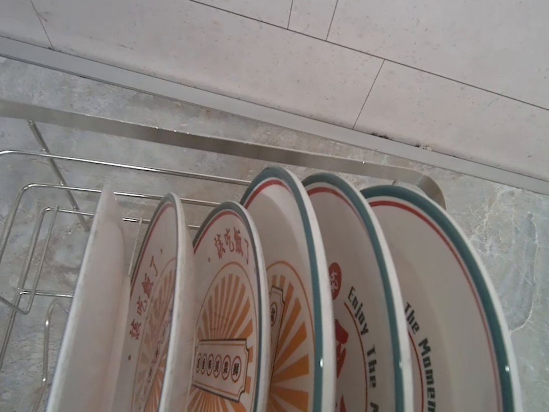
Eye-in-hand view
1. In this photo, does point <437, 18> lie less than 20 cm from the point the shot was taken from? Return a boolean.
false
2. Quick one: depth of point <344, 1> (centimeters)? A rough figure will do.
around 32 cm
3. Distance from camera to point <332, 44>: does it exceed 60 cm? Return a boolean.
false
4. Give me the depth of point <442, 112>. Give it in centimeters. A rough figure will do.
around 39 cm
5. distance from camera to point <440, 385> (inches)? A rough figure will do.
around 5 in
